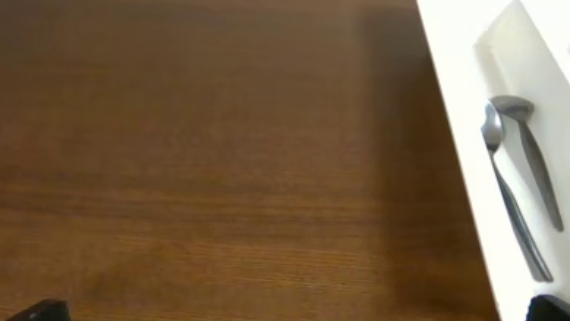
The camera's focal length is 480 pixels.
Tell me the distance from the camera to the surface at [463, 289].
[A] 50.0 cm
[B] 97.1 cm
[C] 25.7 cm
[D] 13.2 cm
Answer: C
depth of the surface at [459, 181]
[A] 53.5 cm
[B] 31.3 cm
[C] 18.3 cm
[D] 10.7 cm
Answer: B
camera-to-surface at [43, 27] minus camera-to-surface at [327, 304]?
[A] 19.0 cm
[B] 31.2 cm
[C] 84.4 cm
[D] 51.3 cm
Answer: A
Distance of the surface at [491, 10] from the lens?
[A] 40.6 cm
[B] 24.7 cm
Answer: A
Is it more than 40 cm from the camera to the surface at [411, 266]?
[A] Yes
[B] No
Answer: B
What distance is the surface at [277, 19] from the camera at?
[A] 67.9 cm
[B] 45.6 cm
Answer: B
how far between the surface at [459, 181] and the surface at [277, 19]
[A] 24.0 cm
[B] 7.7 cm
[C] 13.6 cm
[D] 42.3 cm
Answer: A
